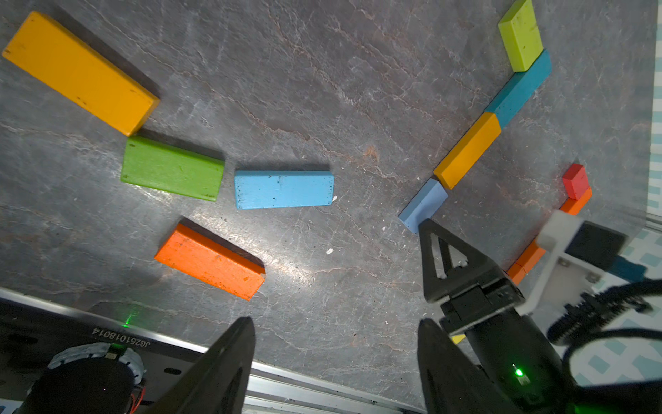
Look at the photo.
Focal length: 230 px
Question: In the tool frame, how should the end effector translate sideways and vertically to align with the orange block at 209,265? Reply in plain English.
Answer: The sideways and vertical offset from the gripper's axis to the orange block at 209,265 is 10.9 cm to the left and 5.1 cm down.

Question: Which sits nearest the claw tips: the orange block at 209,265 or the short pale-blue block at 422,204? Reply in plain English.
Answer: The answer is the orange block.

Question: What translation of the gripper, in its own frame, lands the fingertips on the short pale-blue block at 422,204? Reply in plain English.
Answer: Move the gripper 10.5 cm to the right, 3.8 cm down and 17.9 cm forward.

